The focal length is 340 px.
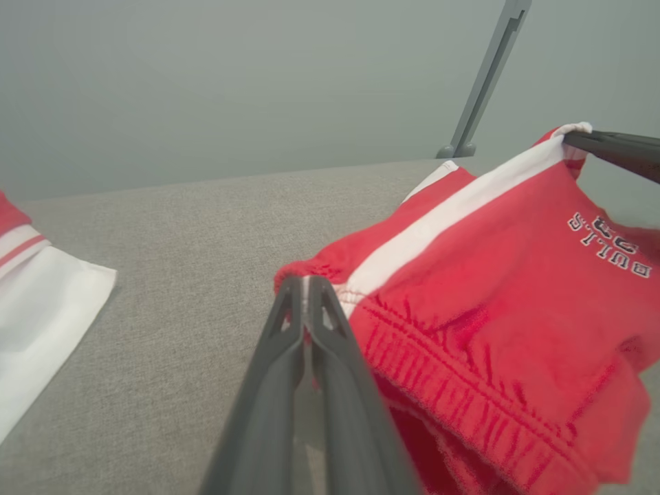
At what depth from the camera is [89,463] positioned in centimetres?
11.8

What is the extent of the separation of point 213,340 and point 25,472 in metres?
0.086

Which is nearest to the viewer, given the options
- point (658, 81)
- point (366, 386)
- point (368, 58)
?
point (366, 386)

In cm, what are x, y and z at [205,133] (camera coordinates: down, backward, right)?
(-18.8, -55.2, -20.4)

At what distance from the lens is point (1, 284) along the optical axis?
14.4 centimetres

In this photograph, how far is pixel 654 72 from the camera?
2.936 feet

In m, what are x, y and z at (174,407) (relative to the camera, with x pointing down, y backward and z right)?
(0.069, -0.138, -0.067)

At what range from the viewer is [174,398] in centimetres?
14.1

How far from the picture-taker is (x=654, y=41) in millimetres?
817

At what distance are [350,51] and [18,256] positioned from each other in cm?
55.2

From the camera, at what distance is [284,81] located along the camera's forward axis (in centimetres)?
55.0

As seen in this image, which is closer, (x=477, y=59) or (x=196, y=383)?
(x=196, y=383)

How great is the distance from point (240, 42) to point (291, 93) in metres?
0.109

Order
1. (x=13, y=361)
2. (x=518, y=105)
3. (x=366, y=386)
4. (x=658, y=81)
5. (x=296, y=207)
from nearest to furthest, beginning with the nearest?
(x=366, y=386) → (x=13, y=361) → (x=296, y=207) → (x=518, y=105) → (x=658, y=81)

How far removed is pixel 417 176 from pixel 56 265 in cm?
31.4

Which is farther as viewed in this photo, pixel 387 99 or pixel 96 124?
pixel 387 99

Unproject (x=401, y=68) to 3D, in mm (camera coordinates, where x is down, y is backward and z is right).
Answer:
(-319, -617, 126)

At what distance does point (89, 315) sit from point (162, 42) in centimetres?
44.0

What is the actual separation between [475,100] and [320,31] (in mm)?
381

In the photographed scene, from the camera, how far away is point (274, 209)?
27.4cm

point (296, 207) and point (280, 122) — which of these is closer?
point (296, 207)

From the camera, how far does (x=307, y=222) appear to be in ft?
0.856

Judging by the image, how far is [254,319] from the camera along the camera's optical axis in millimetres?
179
